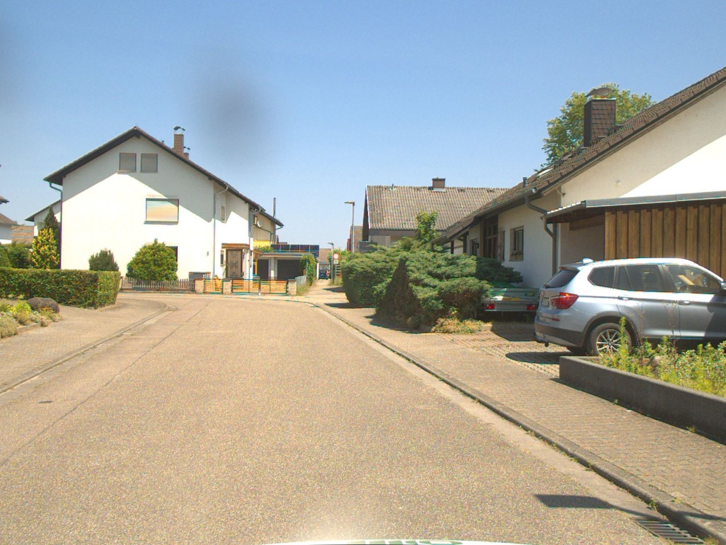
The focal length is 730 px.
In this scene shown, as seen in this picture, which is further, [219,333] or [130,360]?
[219,333]

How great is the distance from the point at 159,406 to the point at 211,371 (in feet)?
9.09

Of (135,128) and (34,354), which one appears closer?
(34,354)

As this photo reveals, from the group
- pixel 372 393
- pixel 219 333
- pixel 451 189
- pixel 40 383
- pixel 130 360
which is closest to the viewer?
pixel 372 393

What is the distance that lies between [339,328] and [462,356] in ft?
23.3

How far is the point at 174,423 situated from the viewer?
733 cm

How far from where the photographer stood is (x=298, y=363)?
12136 mm

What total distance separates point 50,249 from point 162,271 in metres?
8.33

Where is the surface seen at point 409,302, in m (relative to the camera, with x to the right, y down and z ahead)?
(1.30, 0.81, 20.42)

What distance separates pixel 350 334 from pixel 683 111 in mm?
9948

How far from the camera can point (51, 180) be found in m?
44.3

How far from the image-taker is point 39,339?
15509 mm

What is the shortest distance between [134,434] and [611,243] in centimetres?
1120

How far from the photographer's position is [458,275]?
2040 cm

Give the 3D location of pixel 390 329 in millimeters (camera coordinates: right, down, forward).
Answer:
(733, 1448, 19554)

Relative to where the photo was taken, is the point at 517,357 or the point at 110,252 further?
the point at 110,252

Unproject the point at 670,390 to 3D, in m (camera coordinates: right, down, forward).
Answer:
(3.30, 1.21, 7.86)

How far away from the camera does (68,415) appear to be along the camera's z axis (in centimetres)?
795

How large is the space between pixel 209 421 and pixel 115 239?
40.1m

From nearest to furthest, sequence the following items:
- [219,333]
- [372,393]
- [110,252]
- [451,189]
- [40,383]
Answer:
[372,393] < [40,383] < [219,333] < [110,252] < [451,189]

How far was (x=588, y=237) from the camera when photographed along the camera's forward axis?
18.5 m

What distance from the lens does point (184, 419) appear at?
7.54 m

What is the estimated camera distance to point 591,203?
15.1m
